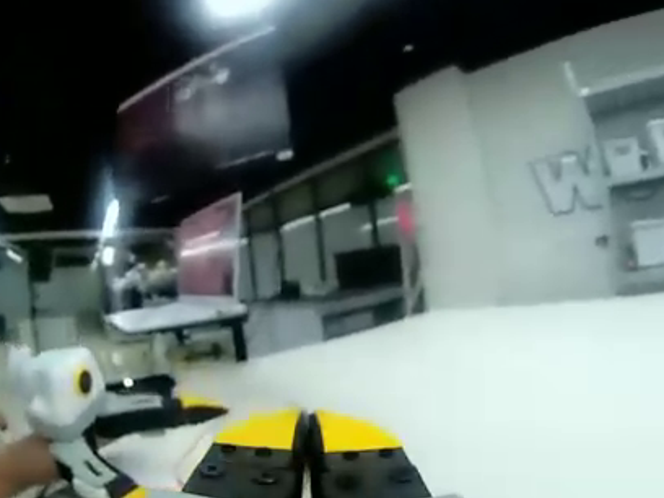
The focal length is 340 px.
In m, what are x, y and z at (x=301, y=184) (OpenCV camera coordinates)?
(-0.414, -0.905, 4.788)

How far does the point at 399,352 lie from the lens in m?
0.721

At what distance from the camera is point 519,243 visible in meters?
2.599

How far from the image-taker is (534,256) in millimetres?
2497

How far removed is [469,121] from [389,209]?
1.393 meters

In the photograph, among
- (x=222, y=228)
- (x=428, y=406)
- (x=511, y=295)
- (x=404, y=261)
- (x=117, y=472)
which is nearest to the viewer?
(x=117, y=472)

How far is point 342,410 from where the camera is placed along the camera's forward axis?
42.4cm

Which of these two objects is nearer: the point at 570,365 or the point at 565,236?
the point at 570,365

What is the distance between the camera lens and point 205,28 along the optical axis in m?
2.112

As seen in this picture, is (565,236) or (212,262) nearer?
(212,262)

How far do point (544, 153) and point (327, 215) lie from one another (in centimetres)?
280.1

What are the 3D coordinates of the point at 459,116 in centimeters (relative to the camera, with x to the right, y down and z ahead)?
(124.5, -125.7, 297.8)

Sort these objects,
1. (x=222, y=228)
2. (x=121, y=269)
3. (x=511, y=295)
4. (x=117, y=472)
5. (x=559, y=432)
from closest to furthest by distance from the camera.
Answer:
(x=117, y=472) → (x=559, y=432) → (x=222, y=228) → (x=511, y=295) → (x=121, y=269)

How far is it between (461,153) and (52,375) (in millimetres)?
3292

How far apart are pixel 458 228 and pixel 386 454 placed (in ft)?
10.380

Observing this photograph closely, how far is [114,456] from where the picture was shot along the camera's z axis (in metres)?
0.272

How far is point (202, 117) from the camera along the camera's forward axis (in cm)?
75.1

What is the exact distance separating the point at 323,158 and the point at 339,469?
4.689m

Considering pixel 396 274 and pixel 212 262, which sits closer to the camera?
pixel 212 262

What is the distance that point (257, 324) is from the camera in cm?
275.6

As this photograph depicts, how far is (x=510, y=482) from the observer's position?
0.659ft

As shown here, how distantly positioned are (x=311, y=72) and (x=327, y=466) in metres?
3.474

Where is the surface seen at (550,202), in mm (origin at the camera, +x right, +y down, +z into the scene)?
(1798, -374, 2395)
